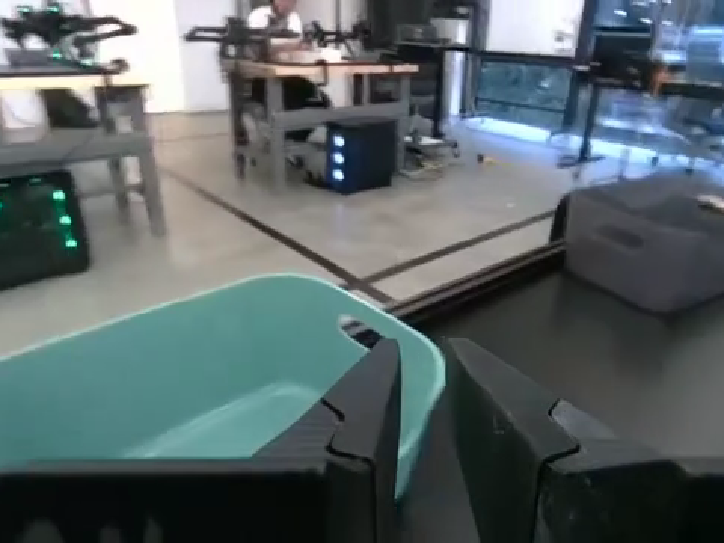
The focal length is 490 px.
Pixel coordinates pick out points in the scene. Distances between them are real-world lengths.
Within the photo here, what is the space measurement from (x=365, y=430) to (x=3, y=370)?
0.233 metres

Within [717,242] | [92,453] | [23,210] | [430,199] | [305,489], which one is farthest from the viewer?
[430,199]

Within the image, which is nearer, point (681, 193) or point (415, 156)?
point (681, 193)

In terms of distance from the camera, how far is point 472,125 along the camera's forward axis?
5.217 metres

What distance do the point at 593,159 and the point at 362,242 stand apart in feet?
8.695

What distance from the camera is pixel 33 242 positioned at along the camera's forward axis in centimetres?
220.9

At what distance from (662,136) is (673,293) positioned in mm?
4133

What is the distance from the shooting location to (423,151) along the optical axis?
13.588ft

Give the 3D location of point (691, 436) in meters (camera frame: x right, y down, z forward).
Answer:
(0.209, 0.105, 0.300)

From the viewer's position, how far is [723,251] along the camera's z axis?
434 mm

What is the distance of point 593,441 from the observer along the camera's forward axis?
6.1cm

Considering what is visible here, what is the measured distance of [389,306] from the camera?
0.405 meters

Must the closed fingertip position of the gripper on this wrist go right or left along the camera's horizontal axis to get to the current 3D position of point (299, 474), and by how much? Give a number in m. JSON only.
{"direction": "left", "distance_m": 0.018}

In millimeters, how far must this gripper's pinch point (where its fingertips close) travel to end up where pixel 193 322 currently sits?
208

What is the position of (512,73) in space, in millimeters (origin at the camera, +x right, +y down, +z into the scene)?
(1439, -1901, 4638)

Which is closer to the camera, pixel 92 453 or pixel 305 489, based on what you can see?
pixel 305 489

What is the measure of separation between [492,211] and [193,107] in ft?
9.515

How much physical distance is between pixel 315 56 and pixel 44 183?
1862mm

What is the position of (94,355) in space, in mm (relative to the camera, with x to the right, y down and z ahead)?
(-137, 43, 253)

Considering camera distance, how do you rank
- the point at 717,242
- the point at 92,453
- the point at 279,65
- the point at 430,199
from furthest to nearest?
the point at 430,199, the point at 279,65, the point at 717,242, the point at 92,453

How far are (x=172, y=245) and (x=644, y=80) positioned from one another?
347.6cm

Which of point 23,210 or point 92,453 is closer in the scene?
point 92,453

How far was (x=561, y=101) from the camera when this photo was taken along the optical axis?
4.373 m

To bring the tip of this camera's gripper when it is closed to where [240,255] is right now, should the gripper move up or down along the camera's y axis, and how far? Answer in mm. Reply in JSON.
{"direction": "up", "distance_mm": 101}

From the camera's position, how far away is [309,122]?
10.655 ft

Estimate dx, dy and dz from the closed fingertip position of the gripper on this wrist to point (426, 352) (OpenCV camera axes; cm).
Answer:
(1.9, 2.0, 13.6)

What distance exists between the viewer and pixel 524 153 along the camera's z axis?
4.589 meters
